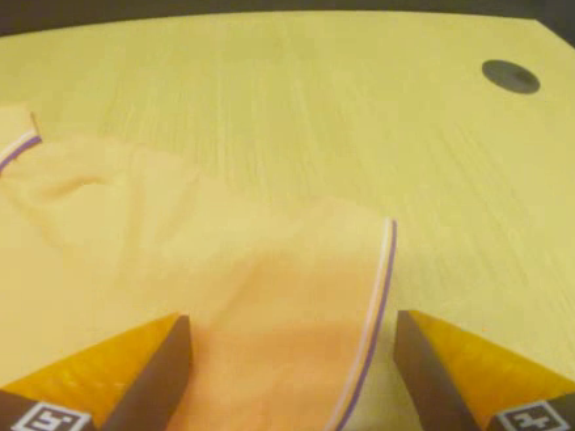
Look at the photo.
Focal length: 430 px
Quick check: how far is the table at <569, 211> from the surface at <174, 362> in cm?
21.7 cm
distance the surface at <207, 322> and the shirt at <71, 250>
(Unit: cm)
7.5 cm
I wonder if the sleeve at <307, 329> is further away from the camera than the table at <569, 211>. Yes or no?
no
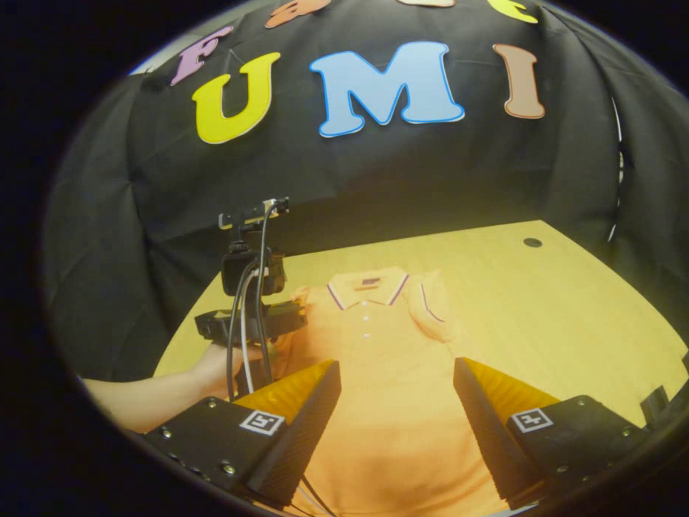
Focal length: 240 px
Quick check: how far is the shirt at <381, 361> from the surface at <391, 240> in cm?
42.3 cm
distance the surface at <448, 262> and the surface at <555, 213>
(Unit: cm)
45.1 cm
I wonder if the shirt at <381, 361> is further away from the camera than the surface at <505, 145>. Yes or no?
no
